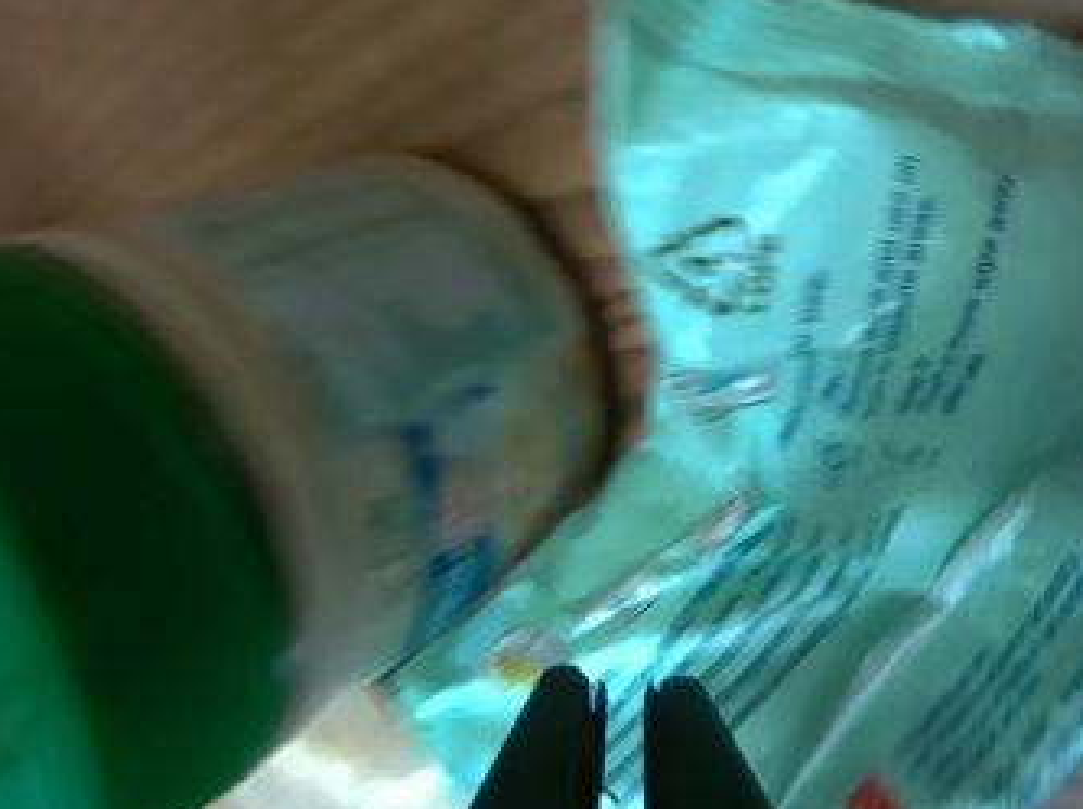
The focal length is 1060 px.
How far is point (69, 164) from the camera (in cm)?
20.9
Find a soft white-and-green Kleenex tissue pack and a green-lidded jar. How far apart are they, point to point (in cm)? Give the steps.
Soft white-and-green Kleenex tissue pack: at (1039, 329), depth ≈ 9.1 cm
Green-lidded jar: at (134, 462), depth ≈ 9.4 cm
Offset in the image plane ≈ 8.0 cm
Depth offset = 9.4 − 9.1 = 0.3 cm
Distance = √(offset in the image plane² + depth offset²) = √(8.0² + 0.3²) = 8.0 cm
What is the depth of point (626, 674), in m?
0.122
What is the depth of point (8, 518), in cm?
8.6
